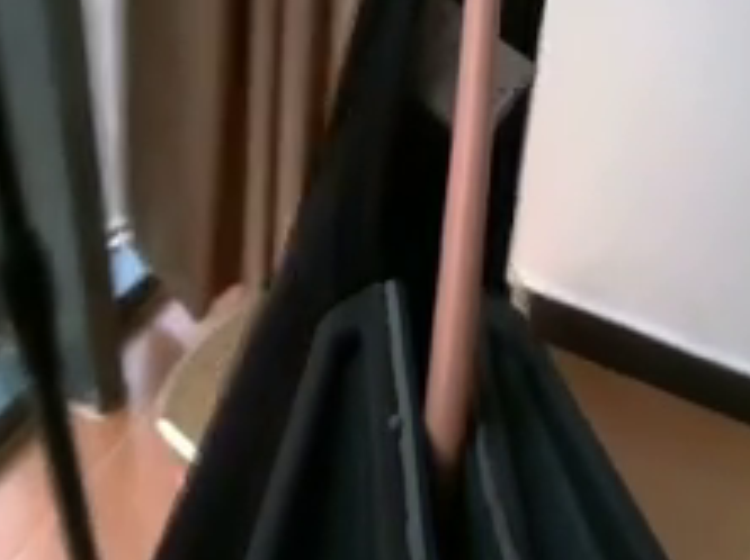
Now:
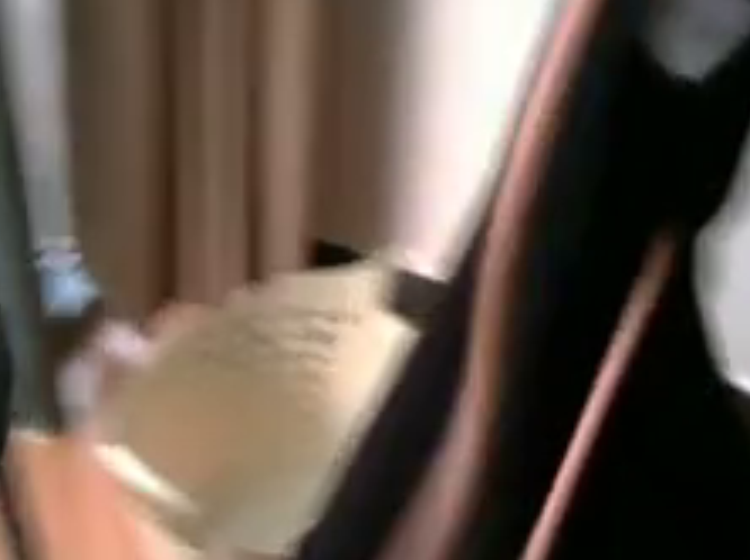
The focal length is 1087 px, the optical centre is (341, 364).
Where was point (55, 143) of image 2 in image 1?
[116, 124]
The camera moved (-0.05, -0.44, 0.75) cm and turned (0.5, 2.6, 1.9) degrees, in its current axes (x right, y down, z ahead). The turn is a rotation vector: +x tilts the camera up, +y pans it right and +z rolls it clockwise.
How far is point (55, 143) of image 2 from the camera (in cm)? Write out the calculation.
Same point in image 1: (116, 124)
Lens distortion: small
Without the rotation = (116, 124) rotated by (-0.5, -2.6, -1.9) degrees = (57, 140)
Shift in y = 140 - 143 = -3 px, too small to triangulate
Estimated depth: about 118.5 cm
